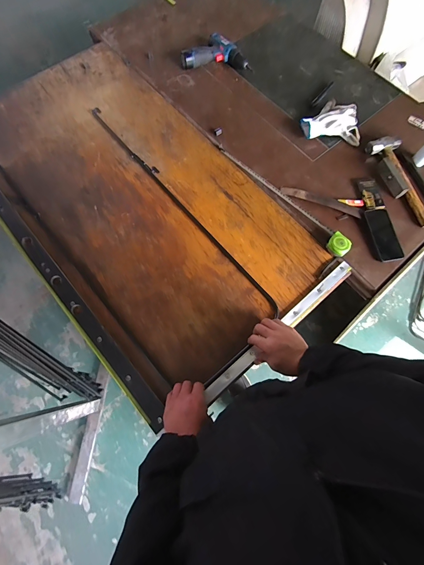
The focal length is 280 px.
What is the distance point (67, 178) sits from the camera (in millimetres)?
840

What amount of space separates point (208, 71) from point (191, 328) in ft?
3.009

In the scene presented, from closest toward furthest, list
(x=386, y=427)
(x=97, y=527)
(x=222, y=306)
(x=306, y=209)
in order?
(x=386, y=427) → (x=222, y=306) → (x=306, y=209) → (x=97, y=527)

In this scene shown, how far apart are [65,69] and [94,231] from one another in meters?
0.647

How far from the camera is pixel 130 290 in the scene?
0.735m

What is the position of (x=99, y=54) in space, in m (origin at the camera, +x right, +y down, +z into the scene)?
(-0.404, -0.816, 1.001)

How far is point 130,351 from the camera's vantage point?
2.228 ft

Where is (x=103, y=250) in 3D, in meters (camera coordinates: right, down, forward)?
(-0.299, -0.088, 0.769)

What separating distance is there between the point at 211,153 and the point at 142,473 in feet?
2.784

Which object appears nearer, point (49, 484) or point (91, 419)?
point (49, 484)

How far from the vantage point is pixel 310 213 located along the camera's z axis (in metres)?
0.807

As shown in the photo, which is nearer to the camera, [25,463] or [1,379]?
[25,463]

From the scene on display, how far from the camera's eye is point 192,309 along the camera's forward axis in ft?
2.368

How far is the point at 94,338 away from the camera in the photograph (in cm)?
68.3

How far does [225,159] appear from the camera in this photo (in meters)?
0.876

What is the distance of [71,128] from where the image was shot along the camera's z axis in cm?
90.0

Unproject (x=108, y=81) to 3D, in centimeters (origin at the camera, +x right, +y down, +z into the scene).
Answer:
(-35.8, -69.4, 96.4)

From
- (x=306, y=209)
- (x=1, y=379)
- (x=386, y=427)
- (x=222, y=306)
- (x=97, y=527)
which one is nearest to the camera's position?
(x=386, y=427)

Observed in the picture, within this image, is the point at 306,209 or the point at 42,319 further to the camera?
the point at 42,319

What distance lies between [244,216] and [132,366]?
0.507m

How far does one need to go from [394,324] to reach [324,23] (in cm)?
145.2

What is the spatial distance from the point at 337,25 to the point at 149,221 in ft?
3.839

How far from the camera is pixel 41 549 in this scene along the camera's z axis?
1.142 metres
